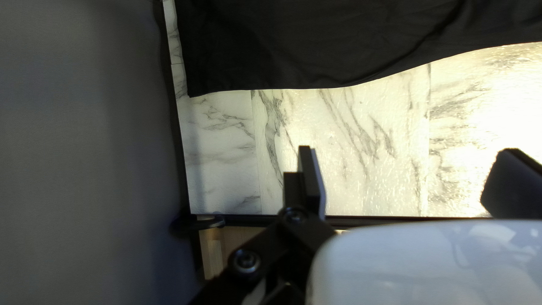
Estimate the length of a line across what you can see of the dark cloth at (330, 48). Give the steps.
Real size ≈ 50.7 cm
Edges: (182, 48), (483, 48)
Size in the image = 483 − 182 = 301 px
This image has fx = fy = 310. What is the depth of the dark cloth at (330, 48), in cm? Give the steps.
Distance from the camera = focal length × real size ÷ size in the image = 310 × 50.7 ÷ 301 = 52.2 cm
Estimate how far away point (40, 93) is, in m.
0.379
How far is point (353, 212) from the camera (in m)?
0.574
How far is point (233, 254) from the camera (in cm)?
9.3
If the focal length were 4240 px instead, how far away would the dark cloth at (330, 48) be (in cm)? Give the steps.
Distance from the camera = focal length × real size ÷ size in the image = 4240 × 50.7 ÷ 301 = 714.2 cm
